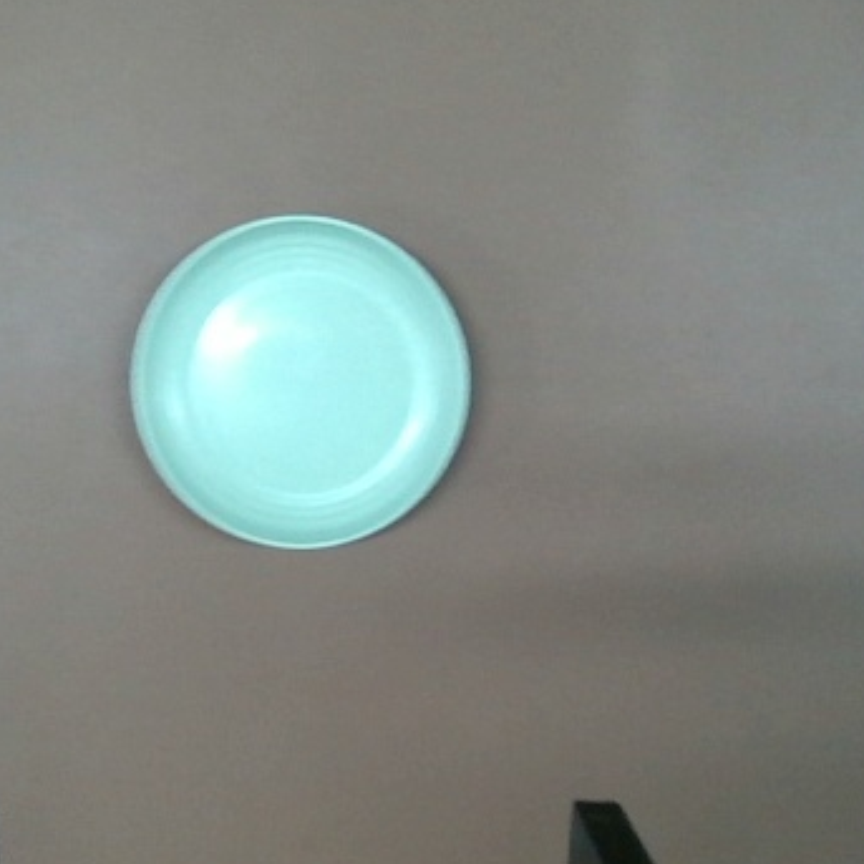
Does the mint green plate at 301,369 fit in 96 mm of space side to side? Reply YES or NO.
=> NO
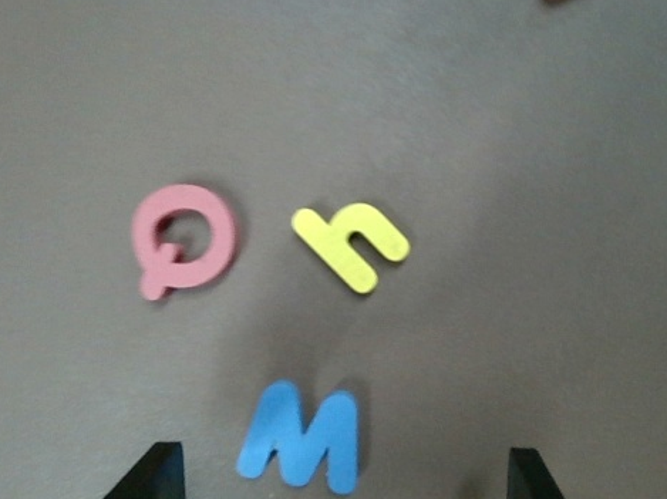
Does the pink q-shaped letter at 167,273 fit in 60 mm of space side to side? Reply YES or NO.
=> YES
